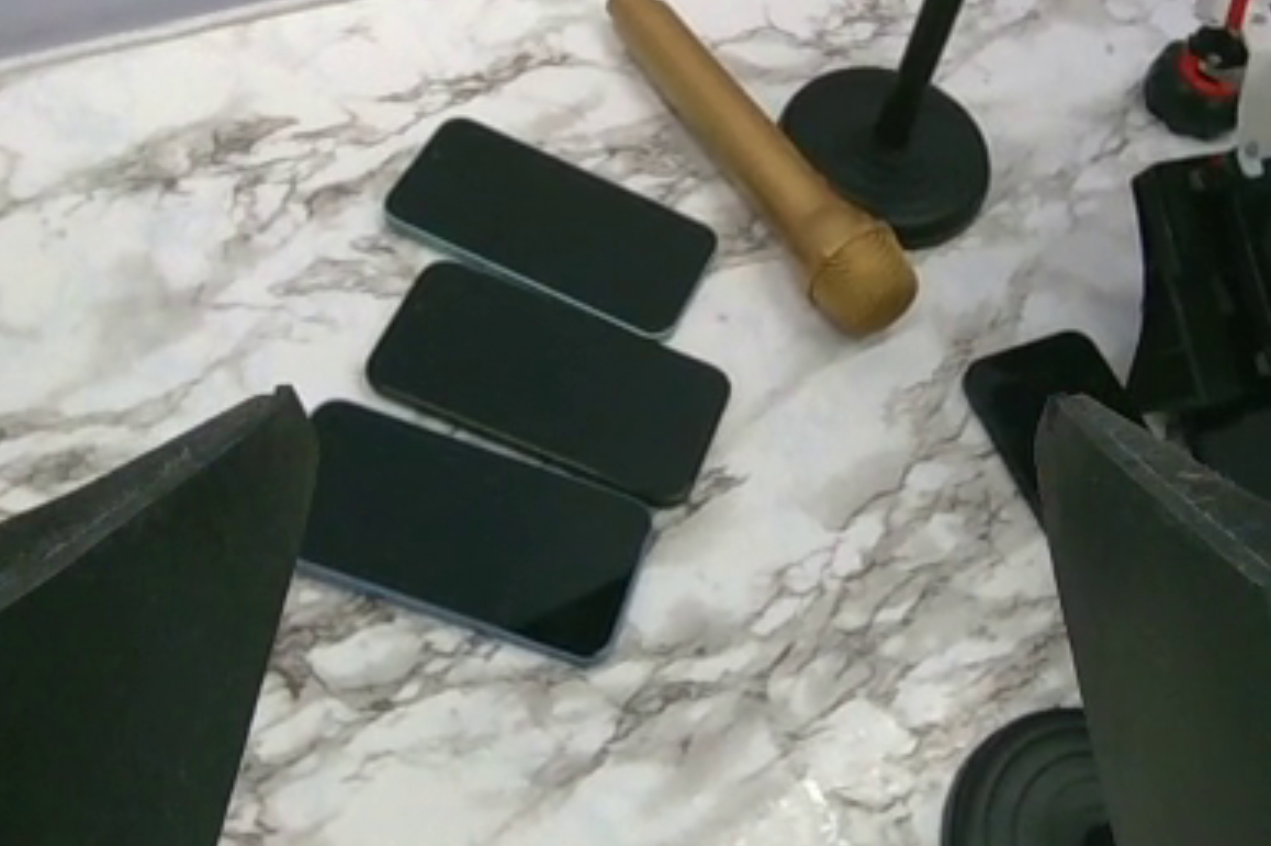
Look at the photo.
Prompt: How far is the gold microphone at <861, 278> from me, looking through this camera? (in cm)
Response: 57.2cm

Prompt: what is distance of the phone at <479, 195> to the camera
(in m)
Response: 0.603m

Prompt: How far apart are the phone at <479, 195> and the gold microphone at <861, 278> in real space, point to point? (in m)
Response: 0.182m

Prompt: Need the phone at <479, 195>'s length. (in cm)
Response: 14.4cm

